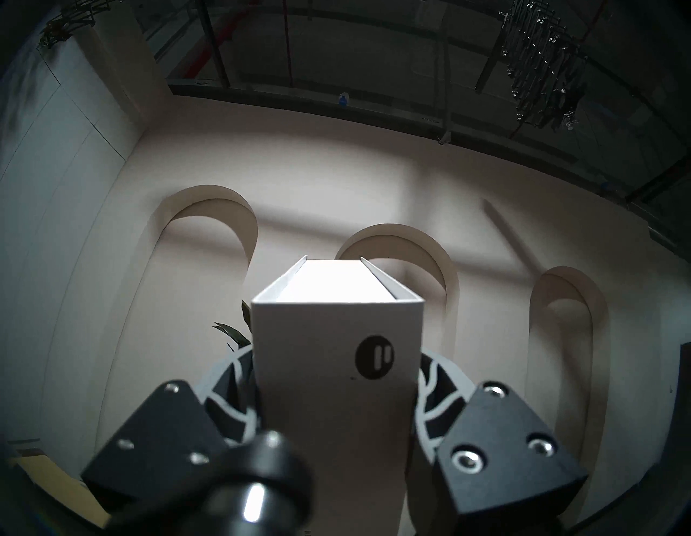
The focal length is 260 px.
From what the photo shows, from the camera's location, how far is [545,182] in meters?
1.878

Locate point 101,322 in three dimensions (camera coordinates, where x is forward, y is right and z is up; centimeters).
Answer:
(140.5, -147.0, -34.9)

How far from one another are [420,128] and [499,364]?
1748 millimetres

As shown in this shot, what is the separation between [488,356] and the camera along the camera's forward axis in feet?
4.752

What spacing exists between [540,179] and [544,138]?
2.254 metres

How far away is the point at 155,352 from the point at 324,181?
158.2 cm

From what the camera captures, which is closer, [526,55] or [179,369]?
[526,55]

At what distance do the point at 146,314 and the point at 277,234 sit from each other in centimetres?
103.9

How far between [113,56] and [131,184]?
89.9 cm

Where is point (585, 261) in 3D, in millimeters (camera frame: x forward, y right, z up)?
(1678, 1845, 36)

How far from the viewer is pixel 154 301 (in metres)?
1.648

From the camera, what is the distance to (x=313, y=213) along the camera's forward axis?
66.77 inches

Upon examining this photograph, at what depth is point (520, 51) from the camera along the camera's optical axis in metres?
0.783

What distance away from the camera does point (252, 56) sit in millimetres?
3277

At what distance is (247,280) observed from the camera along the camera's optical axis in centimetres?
153.8

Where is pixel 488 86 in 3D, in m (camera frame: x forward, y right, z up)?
(3.019, 1.971, 2.355)

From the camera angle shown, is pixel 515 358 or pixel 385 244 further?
pixel 385 244

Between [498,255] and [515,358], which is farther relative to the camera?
[498,255]

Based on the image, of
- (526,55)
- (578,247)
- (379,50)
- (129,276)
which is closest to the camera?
(526,55)

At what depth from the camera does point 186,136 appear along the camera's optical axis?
6.058 ft

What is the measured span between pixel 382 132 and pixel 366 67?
1.974 meters

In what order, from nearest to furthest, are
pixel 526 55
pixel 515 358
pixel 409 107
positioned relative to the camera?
1. pixel 526 55
2. pixel 515 358
3. pixel 409 107

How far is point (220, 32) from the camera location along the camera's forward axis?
277.4cm
